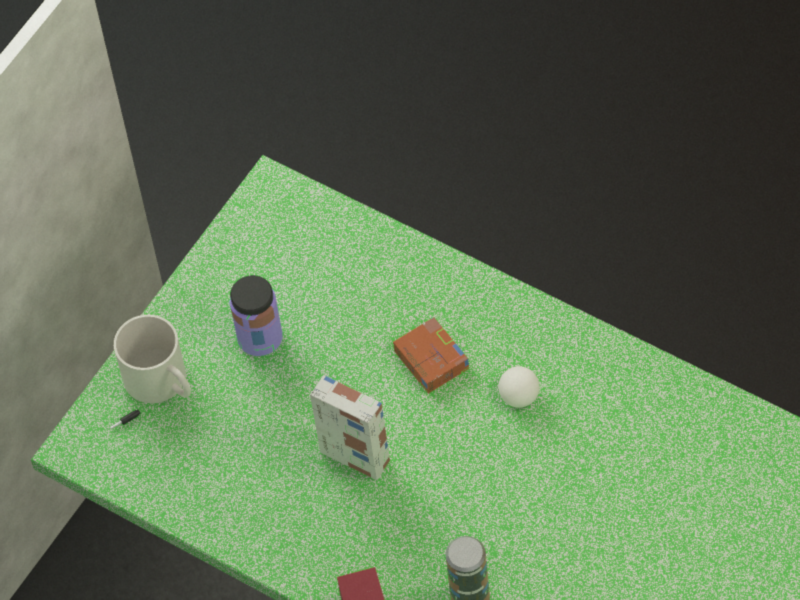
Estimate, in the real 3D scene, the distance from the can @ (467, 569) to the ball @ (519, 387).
approx 0.34 metres
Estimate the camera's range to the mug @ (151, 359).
Around 4.65 metres.
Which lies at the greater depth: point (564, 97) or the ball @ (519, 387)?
It's point (564, 97).
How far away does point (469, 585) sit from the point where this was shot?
Close to 4.33 metres.
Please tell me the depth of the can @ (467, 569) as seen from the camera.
Roughly 4.30 metres from the viewpoint.
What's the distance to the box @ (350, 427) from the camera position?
Roughly 4.44 metres from the viewpoint.
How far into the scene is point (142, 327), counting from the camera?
It's about 4.61 metres away.
